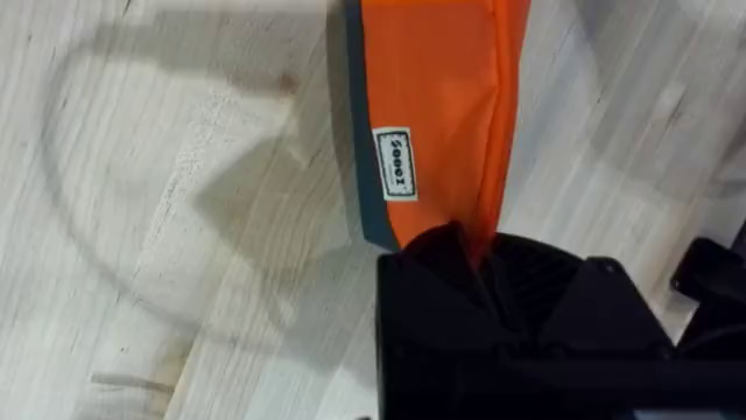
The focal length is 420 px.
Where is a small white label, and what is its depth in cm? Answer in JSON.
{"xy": [392, 139], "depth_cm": 21.1}
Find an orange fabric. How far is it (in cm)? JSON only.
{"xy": [444, 44], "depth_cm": 19.0}
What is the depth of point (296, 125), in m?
0.24
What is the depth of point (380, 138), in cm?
21.6
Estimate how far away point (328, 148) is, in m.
0.25
